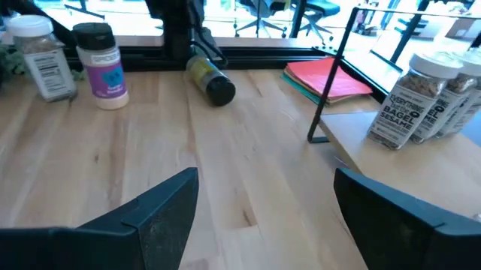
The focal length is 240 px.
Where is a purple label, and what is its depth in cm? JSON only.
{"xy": [110, 81], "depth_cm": 33.0}
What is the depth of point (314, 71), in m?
0.495
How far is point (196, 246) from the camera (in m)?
0.223
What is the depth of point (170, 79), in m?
0.446
